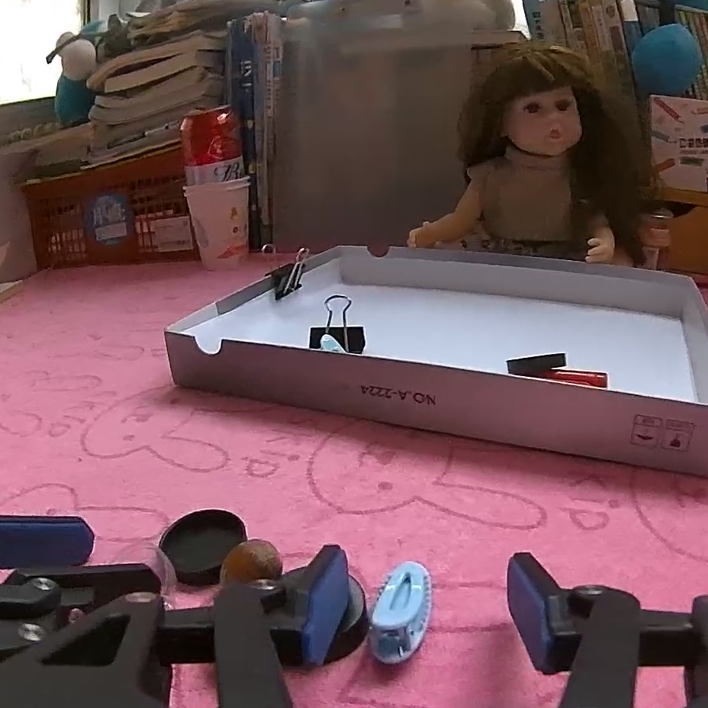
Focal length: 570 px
- Given the location of the light blue hair clip at pixel x=400, y=610, what camera-frame translation (left/right, up/down, forward/back) would bring the grey cardboard tray at pixel x=434, y=403 to it?
1: left by 1.1 cm, up by 6.4 cm and back by 9.9 cm
2: left by 1.1 cm, down by 6.4 cm and back by 9.9 cm
- 2
- Direction check: does moving the black lid to the light blue hair clip at pixel x=400, y=610 mean going left or right in the image?
1: left
2: right
- 2
- would the binder clip at pixel x=336, y=331 travel farther from the camera or closer to it on its way to the light blue hair clip at pixel x=400, y=610?
1: farther
2: closer
- 2
